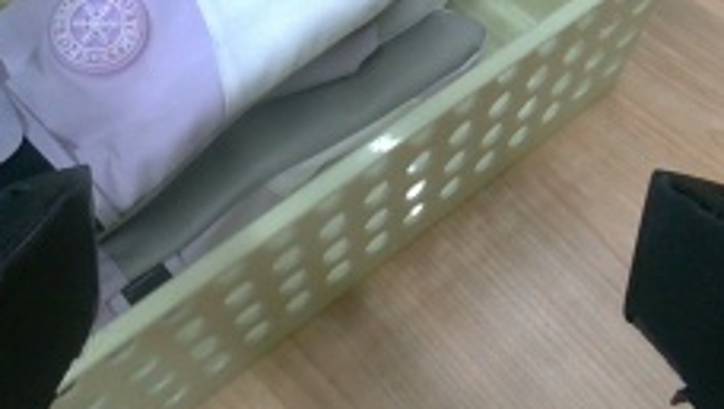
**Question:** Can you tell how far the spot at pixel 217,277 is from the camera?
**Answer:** 14.6 cm

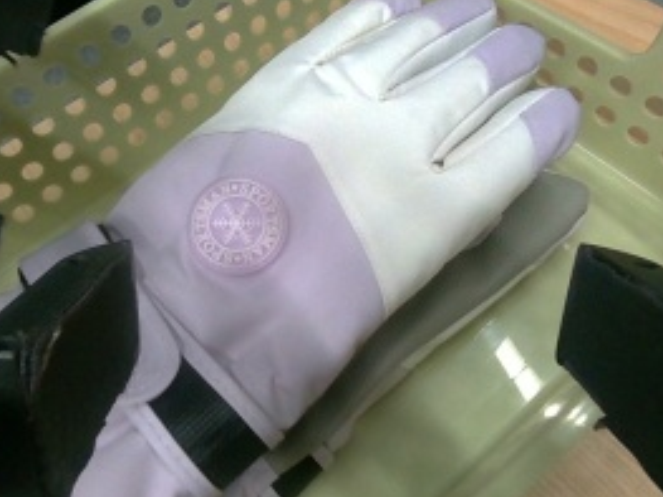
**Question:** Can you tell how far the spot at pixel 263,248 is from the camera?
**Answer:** 16.2 cm

